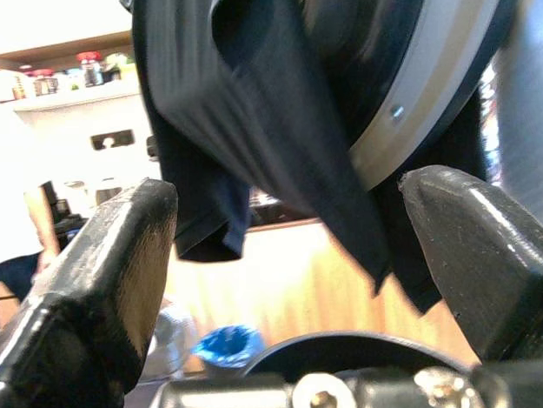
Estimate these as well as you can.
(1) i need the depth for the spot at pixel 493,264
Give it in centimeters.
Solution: Its depth is about 6.6 centimeters.
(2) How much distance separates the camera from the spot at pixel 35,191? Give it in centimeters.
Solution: Roughly 114.4 centimeters.
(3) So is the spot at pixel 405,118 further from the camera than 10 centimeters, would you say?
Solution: yes
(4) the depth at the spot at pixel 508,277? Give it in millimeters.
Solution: About 62 millimeters from the camera.
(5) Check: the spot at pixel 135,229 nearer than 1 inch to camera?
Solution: no
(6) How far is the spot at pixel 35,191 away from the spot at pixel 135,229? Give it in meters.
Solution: Roughly 1.315 meters.
